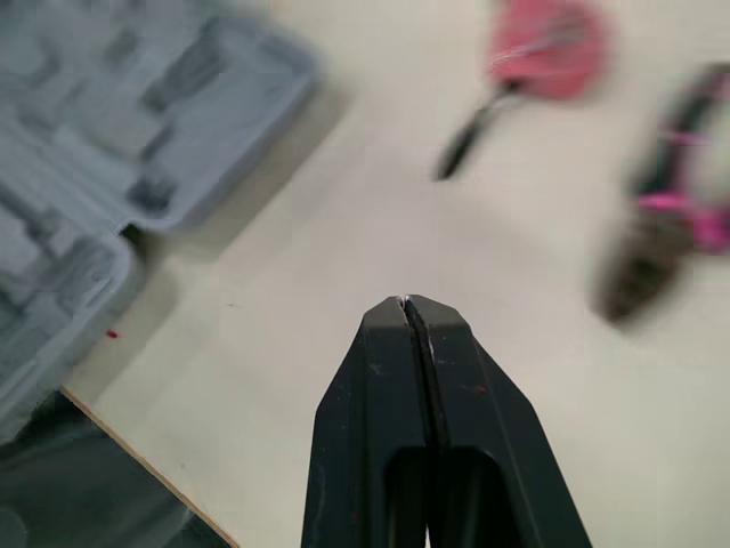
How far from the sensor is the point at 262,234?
203mm

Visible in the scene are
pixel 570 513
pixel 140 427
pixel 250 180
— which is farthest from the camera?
pixel 250 180

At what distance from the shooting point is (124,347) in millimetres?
189

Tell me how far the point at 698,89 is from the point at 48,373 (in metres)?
0.325

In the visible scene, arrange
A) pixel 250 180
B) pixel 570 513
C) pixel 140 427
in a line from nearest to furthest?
1. pixel 570 513
2. pixel 140 427
3. pixel 250 180

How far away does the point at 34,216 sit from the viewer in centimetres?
20.2

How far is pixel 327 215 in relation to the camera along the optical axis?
207 mm

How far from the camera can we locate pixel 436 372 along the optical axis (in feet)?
0.218

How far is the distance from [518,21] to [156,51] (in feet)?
0.621

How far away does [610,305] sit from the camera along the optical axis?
0.190 m

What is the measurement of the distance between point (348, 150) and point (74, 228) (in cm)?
13.0

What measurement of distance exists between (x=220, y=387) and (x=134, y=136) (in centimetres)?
12.6

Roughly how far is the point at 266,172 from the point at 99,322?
0.319 feet

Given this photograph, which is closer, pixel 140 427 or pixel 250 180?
pixel 140 427

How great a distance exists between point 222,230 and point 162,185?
0.115ft

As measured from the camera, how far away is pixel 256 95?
225 mm

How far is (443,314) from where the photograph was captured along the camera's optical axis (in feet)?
0.266

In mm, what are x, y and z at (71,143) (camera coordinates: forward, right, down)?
(213, -141, -63)

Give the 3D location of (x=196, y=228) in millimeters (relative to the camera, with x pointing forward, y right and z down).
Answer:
(200, -75, -21)

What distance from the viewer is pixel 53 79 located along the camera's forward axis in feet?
0.737

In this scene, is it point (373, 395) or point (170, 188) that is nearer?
point (373, 395)

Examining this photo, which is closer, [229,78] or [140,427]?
[140,427]

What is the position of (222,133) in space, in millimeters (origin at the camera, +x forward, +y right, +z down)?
(210, -67, -67)
